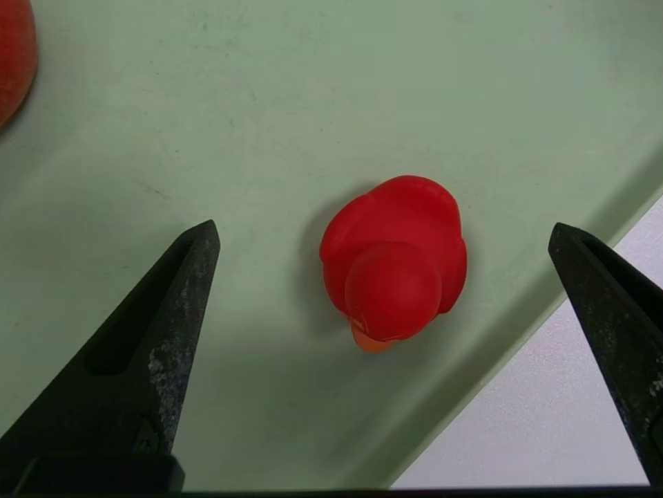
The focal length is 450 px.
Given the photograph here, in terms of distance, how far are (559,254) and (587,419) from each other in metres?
0.084

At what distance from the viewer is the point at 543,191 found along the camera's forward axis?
0.155m

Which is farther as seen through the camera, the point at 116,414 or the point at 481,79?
the point at 481,79

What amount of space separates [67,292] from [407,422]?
12.5cm

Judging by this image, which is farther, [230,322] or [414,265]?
[230,322]

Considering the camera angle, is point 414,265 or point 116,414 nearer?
point 116,414

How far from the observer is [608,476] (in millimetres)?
160

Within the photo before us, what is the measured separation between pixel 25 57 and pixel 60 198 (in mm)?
44

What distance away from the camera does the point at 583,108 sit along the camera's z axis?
0.155 m

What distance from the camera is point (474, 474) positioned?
0.159 m

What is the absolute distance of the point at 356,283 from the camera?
4.61 inches

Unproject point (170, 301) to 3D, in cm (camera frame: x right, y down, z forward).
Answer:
(-3.2, 1.0, 9.0)

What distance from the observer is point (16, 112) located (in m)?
0.150

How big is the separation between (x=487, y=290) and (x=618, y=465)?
0.085 metres

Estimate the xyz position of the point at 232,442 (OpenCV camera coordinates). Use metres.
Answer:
(-0.034, 0.067, 0.155)

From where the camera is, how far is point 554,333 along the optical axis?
159 mm

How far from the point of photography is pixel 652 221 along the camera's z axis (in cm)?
15.9

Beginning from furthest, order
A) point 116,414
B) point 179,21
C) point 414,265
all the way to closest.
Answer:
point 179,21, point 414,265, point 116,414

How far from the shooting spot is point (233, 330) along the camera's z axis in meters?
0.154

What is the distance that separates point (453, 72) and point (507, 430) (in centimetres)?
13.0

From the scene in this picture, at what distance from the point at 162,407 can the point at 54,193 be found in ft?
0.337

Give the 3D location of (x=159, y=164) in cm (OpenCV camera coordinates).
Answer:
(-5.8, -2.8, 15.2)

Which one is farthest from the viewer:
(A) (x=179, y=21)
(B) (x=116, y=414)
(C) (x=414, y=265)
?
(A) (x=179, y=21)
